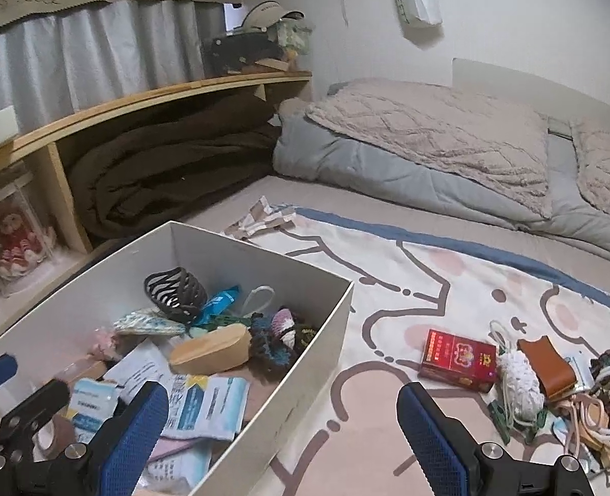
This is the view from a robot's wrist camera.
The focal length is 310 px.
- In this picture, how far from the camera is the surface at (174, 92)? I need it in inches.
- 25.3 inches
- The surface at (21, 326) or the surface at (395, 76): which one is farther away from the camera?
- The surface at (395, 76)
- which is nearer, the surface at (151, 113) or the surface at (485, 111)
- The surface at (151, 113)
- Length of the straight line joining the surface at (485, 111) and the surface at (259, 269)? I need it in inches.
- 33.6 inches
